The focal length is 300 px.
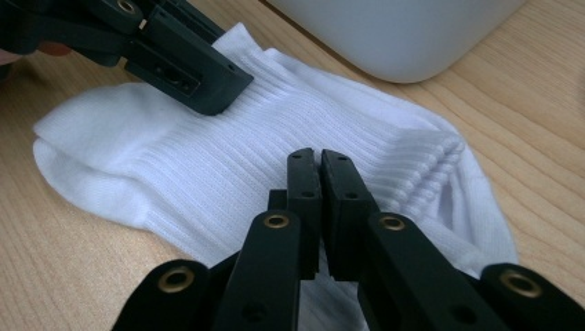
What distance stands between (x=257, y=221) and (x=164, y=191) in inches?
1.81

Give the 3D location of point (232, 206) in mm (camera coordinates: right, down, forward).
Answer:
(-20, 14, 99)

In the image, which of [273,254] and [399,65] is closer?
[273,254]

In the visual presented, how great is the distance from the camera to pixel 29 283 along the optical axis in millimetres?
104

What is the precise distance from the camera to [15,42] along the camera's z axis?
0.268ft

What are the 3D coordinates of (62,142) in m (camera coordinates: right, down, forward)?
(-0.078, -0.008, 0.102)

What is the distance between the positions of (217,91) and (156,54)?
25 millimetres

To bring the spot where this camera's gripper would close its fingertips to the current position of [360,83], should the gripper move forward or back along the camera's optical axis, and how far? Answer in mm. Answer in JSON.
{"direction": "forward", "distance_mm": 31}

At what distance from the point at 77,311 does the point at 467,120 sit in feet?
0.565

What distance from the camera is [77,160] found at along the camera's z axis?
10.2 cm

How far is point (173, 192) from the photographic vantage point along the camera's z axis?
99 mm

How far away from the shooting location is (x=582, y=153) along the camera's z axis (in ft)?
0.428

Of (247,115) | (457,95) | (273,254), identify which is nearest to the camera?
(273,254)

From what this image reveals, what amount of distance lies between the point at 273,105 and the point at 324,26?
51 millimetres

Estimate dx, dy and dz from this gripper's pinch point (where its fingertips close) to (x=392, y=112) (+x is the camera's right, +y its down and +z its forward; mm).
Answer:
(33, -29, 12)

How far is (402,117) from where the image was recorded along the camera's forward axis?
12.3 centimetres

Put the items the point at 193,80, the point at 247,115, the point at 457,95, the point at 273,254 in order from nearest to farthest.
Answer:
the point at 273,254
the point at 193,80
the point at 247,115
the point at 457,95

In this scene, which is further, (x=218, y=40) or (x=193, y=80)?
(x=218, y=40)

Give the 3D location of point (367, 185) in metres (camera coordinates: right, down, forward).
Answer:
(0.026, 0.007, 0.104)

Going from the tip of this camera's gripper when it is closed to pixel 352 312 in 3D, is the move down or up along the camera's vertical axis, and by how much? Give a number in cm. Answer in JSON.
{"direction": "down", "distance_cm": 3.7}

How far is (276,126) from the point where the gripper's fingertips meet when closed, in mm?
26

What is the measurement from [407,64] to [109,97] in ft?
0.401

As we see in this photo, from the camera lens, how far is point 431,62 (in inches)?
5.11

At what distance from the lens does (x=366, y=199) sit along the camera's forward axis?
7.4 cm

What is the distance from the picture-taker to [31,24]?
79mm

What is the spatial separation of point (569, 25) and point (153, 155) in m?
0.223
